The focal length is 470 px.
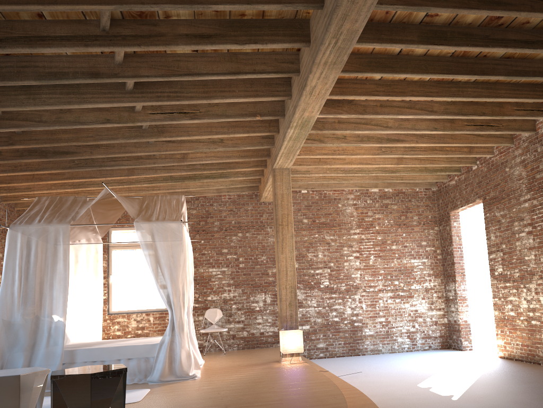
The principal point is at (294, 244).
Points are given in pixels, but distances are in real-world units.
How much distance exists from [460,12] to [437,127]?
3.12 meters

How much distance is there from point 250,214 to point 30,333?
520cm

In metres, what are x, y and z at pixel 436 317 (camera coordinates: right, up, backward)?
(3.20, -1.64, -10.56)

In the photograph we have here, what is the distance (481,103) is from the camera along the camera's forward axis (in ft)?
22.0

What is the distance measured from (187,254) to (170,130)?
70.9 inches

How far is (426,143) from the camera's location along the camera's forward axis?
7778 mm

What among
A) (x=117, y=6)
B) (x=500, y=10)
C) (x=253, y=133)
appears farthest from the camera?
(x=253, y=133)

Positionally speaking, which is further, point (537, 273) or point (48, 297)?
point (537, 273)

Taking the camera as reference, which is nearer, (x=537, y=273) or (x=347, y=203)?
(x=537, y=273)

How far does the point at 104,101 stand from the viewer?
5.27 m

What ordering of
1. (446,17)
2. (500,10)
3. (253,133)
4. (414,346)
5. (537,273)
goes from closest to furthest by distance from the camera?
(500,10) → (446,17) → (253,133) → (537,273) → (414,346)

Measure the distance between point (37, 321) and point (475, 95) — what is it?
6333 mm

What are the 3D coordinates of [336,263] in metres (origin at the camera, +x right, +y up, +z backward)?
(0.92, -0.42, -10.35)

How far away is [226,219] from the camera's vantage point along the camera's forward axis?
33.1ft

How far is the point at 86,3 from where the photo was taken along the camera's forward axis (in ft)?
11.8

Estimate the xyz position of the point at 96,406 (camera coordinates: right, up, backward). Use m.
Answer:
(-1.44, -1.18, -3.42)

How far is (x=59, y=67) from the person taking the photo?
466 cm

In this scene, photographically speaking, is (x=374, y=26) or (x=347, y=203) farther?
(x=347, y=203)

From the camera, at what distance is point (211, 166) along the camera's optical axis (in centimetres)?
834

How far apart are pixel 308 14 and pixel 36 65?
2724 mm

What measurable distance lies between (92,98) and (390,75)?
3.37m

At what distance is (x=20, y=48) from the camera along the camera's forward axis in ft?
13.3

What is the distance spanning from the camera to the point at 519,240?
7969mm
